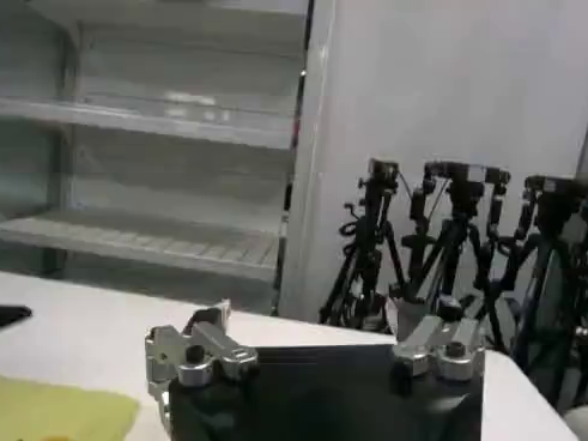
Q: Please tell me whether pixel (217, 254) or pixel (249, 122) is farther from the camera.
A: Pixel (249, 122).
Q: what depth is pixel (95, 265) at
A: 1.53 m.
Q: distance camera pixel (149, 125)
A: 1.10 m.
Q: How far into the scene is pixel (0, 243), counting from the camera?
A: 1.32 m.
